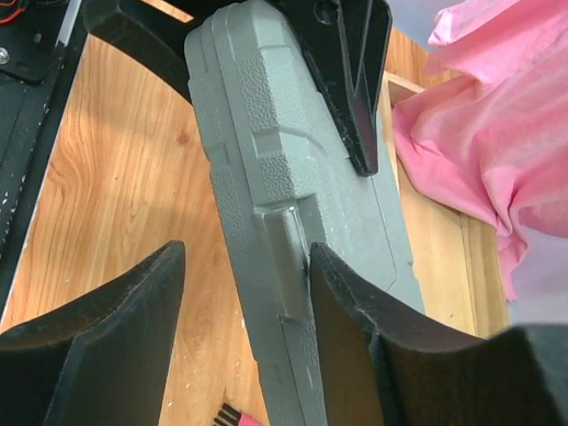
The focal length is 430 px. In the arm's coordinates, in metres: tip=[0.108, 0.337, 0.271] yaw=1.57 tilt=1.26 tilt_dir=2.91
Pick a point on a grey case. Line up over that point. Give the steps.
Grey case: at (291, 192)
Going straight down, the gripper lands at: (76, 301)
Offset right in the image ≈ 0.011 m
Offset up in the image ≈ 0.021 m
Image right, in the arm's axes = (cos(yaw), sin(yaw)) = (cos(1.57), sin(1.57)) = (0.001, 1.000)
Image up, in the arm's axes = (-sin(yaw), cos(yaw)) = (-1.000, 0.001)
Move = offset right · image right + offset up · image up = 0.011 · (0.001, 1.000) + 0.021 · (-1.000, 0.001) = (-0.021, 0.011) m
New position = tip + move = (0.108, 0.337) + (-0.021, 0.011) = (0.087, 0.348) m
Distance to move = √((-0.021)² + 0.011²) = 0.024 m
Lined up to begin with (within 0.02 m)? 0.024 ≥ 0.02, so no
